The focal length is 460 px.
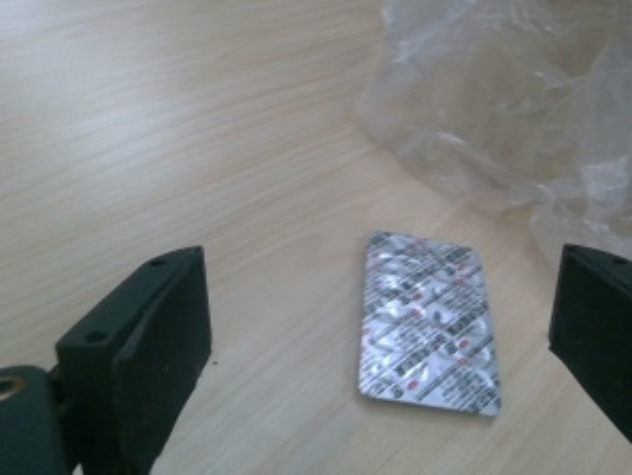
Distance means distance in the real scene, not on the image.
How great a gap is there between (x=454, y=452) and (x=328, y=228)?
0.383ft

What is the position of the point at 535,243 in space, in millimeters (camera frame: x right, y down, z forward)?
(121, 4, 250)

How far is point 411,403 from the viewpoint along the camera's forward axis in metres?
0.17

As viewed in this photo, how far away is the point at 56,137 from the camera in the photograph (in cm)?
25.2

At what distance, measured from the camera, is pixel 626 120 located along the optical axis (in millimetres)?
208

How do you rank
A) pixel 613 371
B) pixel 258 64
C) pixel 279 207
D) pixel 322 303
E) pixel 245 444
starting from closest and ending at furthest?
pixel 613 371 → pixel 245 444 → pixel 322 303 → pixel 279 207 → pixel 258 64

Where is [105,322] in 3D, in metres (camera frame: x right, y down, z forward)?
(-0.031, 0.013, 0.069)

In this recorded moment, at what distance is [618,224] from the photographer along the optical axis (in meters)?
0.22

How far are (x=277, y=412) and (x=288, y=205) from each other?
10.9 cm

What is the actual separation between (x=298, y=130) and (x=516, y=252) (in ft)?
0.48

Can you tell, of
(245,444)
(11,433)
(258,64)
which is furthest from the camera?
(258,64)

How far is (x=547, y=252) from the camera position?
23.0 centimetres

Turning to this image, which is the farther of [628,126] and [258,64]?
[258,64]

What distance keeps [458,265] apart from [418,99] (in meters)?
0.11

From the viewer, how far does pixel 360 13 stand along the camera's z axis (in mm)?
415

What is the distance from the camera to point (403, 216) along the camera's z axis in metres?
0.25

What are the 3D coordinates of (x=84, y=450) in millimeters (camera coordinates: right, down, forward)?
(-33, 30, 66)

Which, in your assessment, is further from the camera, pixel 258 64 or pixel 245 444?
pixel 258 64

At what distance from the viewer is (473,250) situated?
0.743ft

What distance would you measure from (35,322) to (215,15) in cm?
28.2

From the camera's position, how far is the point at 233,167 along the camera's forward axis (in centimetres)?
25.6

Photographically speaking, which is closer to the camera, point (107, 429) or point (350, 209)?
point (107, 429)

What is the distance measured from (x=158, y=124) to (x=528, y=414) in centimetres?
24.1
